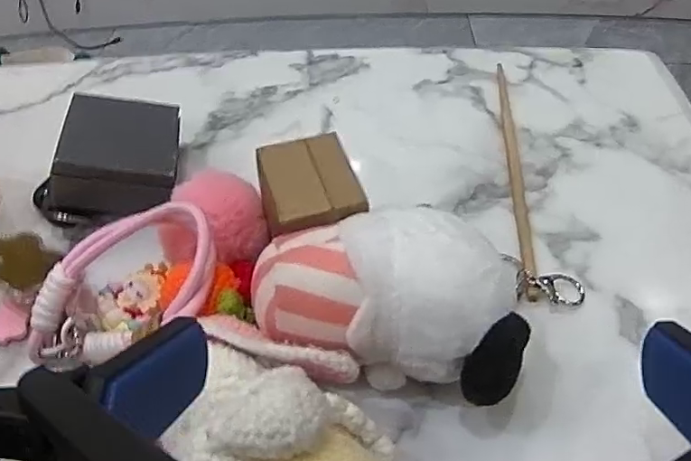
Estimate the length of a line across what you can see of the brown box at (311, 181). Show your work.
Actual span ≈ 4.6 cm
Opposite edges: (261, 193), (354, 172)
Span in pixels = √((354 − 261)² + (193 − 172)²) = 95 px
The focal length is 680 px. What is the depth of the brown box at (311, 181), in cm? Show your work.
Depth = focal length × actual span / span in pixels = 680 × 4.6 / 95 = 32.9 cm
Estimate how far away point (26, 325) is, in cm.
30.7
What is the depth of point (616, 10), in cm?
147.3
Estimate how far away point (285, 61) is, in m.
0.517
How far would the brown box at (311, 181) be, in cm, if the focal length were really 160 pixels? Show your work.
Depth = focal length × actual span / span in pixels = 160 × 4.6 / 95 = 7.7 cm
